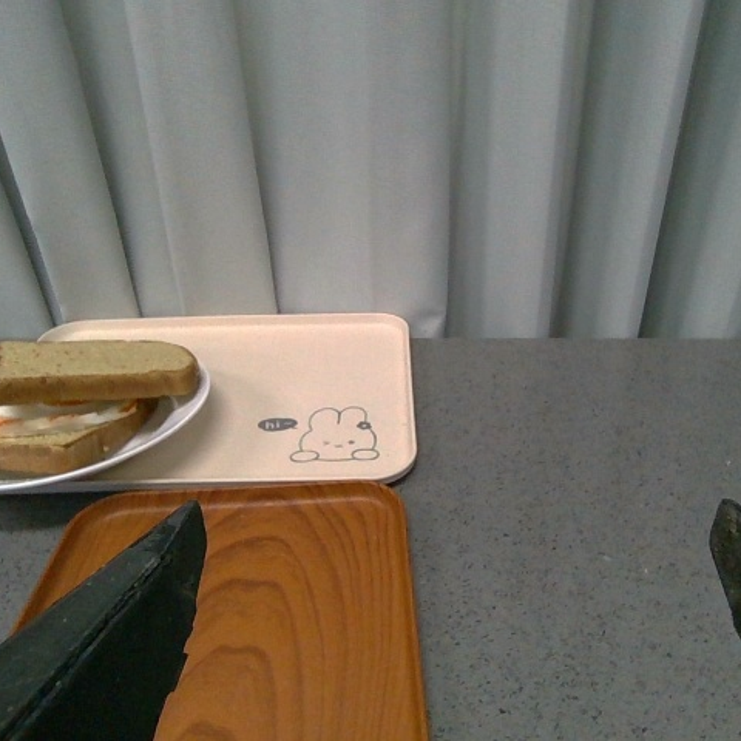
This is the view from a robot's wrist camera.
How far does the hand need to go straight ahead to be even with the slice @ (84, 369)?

32.4 cm.

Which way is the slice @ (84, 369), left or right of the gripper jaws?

Left.

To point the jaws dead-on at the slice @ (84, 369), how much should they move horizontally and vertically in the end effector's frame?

Left 24.4 cm; down 15.5 cm.

